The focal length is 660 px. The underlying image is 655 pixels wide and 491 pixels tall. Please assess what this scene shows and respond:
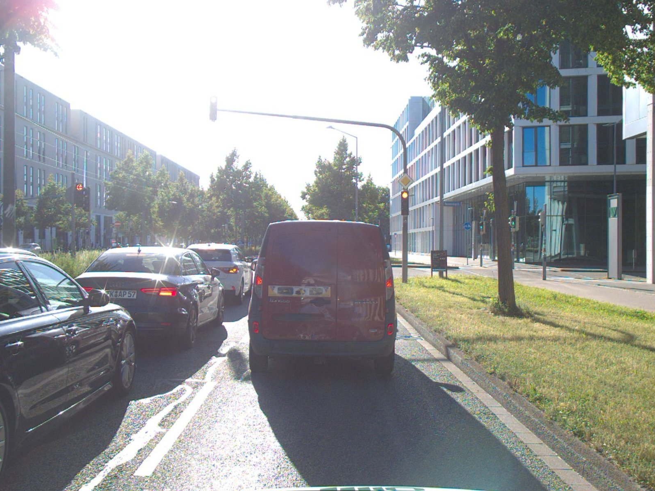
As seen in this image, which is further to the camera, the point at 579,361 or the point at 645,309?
the point at 645,309

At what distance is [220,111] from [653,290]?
16815mm

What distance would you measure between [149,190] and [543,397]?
6653 cm

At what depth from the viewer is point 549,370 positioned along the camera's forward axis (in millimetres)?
7394

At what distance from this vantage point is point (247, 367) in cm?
796

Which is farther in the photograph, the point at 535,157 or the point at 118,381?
the point at 535,157

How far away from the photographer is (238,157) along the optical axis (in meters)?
69.4

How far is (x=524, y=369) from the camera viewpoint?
7.40 metres

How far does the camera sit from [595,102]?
4808 cm

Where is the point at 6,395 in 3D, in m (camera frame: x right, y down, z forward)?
(-1.94, 0.86, 4.04)

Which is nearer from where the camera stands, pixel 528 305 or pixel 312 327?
pixel 312 327

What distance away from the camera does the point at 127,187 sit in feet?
224

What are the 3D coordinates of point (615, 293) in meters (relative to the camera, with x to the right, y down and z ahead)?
(10.05, 1.60, 22.91)

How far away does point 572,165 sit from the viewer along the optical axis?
48453 mm

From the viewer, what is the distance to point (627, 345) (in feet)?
30.7

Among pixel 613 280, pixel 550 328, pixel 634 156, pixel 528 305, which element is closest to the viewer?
pixel 550 328

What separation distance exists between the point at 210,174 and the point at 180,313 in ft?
204

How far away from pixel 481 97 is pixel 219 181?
2207 inches

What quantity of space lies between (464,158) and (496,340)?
6016cm

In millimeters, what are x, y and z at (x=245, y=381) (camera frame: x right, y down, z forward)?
(-928, 1457, 7452)

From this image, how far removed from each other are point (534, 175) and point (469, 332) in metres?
41.5

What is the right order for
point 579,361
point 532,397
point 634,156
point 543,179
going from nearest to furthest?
point 532,397
point 579,361
point 634,156
point 543,179

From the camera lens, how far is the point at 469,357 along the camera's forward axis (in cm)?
854
